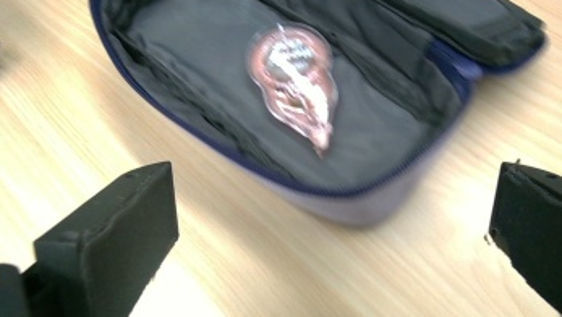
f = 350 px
Estimate the true distance between the spot at (x=204, y=147) and the spot at (x=332, y=5). Use a full sentence.
Answer: From the spot at (x=204, y=147) to the spot at (x=332, y=5) it is 12.3 cm.
Quick one: depth of the spot at (x=229, y=114)? Use a full sentence.
Answer: The spot at (x=229, y=114) appears at a camera distance of 20.6 cm.
Determine the distance from the spot at (x=229, y=114) to the spot at (x=209, y=245). Use a full sentence.
Answer: The distance from the spot at (x=229, y=114) to the spot at (x=209, y=245) is 7.4 cm.
which is deeper the spot at (x=329, y=5) or the spot at (x=209, y=245)
Use a full sentence.
Answer: For the spot at (x=329, y=5) versus the spot at (x=209, y=245), the deeper object is the spot at (x=329, y=5).
